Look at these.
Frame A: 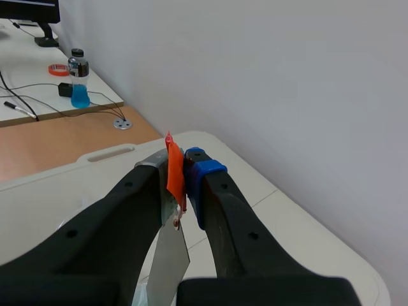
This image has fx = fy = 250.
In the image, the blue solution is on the left.
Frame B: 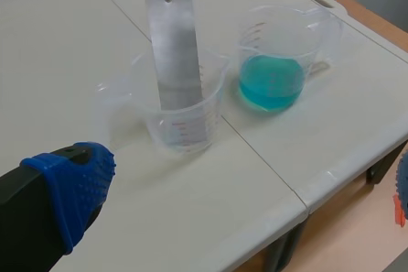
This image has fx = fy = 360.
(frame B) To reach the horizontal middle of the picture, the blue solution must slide left.
